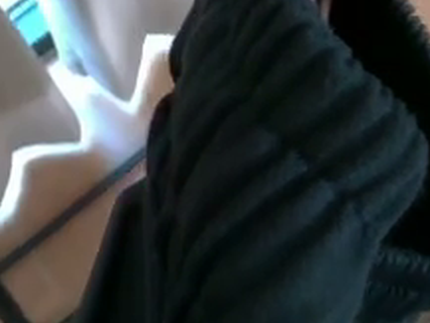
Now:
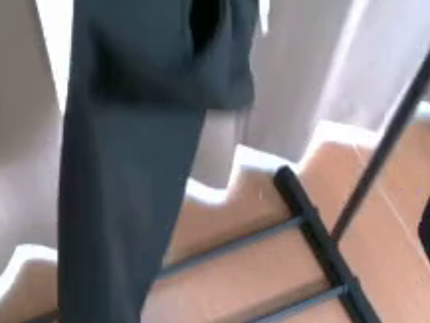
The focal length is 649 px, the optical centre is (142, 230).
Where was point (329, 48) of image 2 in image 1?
out of view
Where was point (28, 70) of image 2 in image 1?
out of view
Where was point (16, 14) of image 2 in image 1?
out of view
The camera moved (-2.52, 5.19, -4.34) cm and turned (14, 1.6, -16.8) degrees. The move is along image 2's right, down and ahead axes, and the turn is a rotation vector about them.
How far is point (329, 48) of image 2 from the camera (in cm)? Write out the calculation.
In image 1: out of view, so can't triangulate
Depth by eye ≈ 103.0 cm
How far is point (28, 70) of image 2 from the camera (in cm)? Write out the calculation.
In image 1: out of view, so can't triangulate
Depth by eye ≈ 89.3 cm
